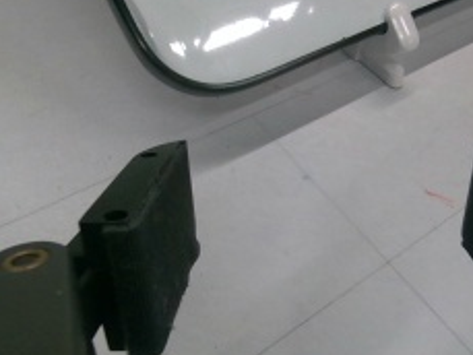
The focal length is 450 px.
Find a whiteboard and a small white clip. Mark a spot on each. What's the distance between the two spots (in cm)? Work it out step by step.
Whiteboard: pixel (226, 25), depth ≈ 17.1 cm
Small white clip: pixel (379, 52), depth ≈ 22.3 cm
Gap across the image ≈ 6.8 cm
Depth gap = 22.3 − 17.1 = 5.2 cm
Straight-line distance = √(gap across the image² + depth gap²) = √(6.8² + 5.2²) = 8.6 cm
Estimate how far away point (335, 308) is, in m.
0.161
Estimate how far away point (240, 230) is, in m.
0.175
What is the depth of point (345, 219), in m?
0.183
